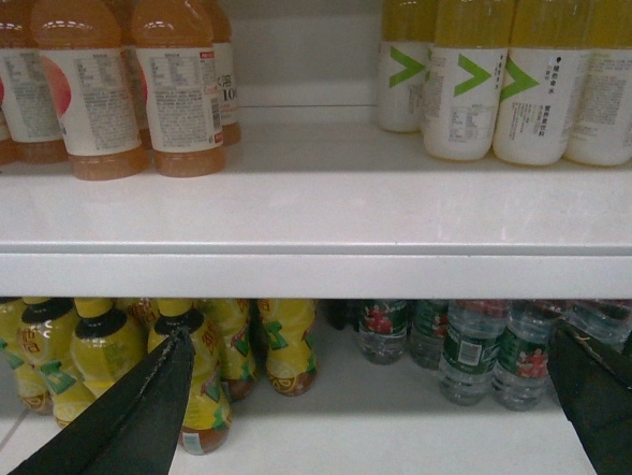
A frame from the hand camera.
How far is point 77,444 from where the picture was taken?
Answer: It's 6.5 centimetres away.
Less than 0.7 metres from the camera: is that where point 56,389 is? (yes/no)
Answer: yes
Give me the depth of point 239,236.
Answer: Depth: 28.1 centimetres.
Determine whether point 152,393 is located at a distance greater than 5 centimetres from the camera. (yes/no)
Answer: yes
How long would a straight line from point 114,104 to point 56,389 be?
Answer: That's roughly 30.4 centimetres.
